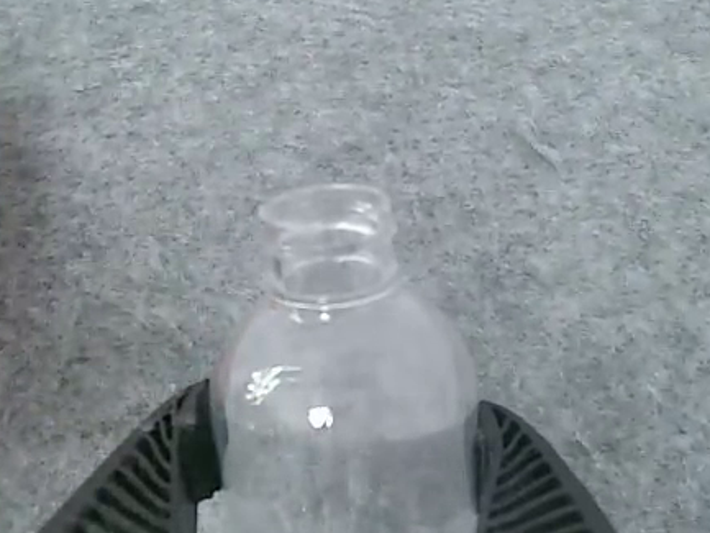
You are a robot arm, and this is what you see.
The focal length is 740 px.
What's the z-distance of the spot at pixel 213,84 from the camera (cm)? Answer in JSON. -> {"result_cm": 31.0}
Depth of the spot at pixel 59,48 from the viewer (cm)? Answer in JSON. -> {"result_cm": 32.5}
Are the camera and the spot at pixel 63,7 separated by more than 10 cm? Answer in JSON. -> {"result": true}
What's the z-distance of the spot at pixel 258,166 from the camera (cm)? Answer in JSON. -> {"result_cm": 28.6}
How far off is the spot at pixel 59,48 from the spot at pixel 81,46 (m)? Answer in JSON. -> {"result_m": 0.009}
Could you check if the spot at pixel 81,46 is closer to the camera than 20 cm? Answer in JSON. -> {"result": false}
